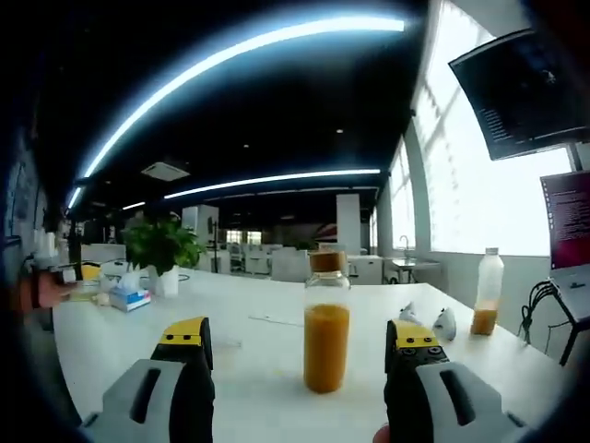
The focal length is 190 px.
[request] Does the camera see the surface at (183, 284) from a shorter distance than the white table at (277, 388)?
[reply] No
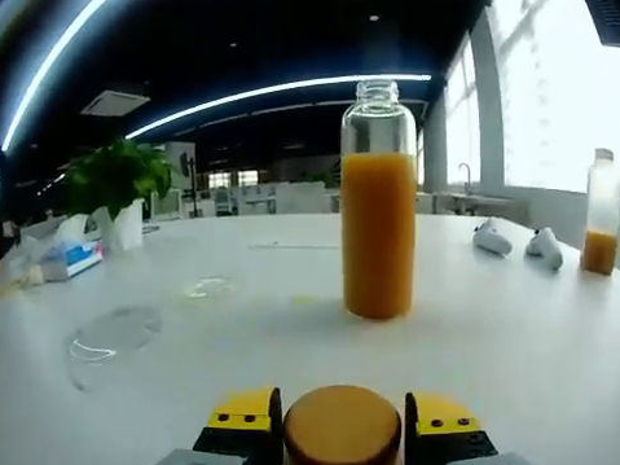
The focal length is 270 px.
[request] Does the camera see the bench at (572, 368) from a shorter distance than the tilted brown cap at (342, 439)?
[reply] No
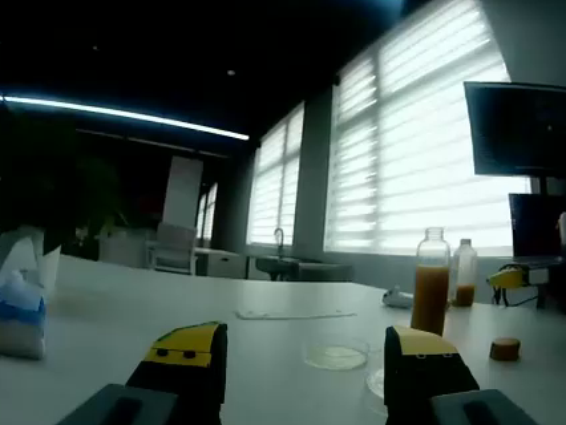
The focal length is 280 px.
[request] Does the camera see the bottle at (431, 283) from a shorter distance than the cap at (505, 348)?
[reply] No
